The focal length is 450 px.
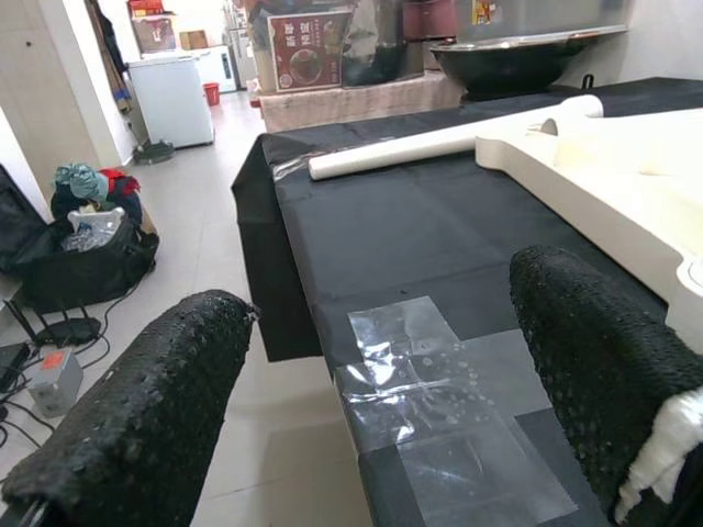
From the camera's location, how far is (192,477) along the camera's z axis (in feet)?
0.244

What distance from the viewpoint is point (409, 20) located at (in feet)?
4.025

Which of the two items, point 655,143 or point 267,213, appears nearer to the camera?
point 655,143

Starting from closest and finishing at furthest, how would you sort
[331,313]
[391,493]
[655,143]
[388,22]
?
[391,493], [331,313], [655,143], [388,22]

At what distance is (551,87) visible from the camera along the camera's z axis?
1.028m

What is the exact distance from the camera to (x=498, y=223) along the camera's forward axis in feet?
1.249

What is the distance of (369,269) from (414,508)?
187mm

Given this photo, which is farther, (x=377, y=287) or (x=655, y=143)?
(x=655, y=143)

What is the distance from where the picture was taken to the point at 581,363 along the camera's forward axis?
7.4 centimetres

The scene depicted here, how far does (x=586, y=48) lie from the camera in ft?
3.190

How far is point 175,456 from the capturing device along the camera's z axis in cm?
6.9

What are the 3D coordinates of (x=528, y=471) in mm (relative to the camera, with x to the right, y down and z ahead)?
(69, 85, 178)

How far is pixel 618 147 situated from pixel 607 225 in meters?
0.179

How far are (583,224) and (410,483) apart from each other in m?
0.259

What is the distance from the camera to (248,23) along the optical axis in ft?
3.722

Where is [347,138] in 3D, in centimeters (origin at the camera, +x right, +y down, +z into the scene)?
(-1.3, -17.7, 66.2)

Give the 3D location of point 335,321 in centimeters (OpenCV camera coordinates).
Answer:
(-1.3, 4.0, 28.5)

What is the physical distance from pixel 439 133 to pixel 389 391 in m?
0.397

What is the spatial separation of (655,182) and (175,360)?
0.462 meters

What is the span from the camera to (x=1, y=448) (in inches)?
39.92

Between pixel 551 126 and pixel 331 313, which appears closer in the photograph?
pixel 331 313

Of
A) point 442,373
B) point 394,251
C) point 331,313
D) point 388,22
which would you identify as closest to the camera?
point 442,373
